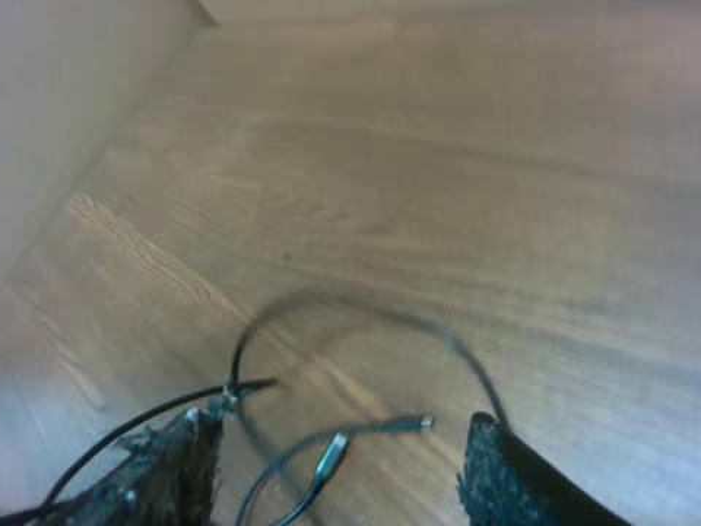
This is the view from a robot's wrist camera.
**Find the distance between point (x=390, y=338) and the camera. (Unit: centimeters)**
34.8 cm

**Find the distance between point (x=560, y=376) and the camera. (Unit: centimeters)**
27.7 cm

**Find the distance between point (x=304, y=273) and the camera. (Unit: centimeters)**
42.5 cm

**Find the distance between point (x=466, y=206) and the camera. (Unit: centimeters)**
36.9 cm

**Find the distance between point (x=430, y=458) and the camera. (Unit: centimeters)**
29.3 cm

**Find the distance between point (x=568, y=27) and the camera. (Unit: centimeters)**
40.2 cm

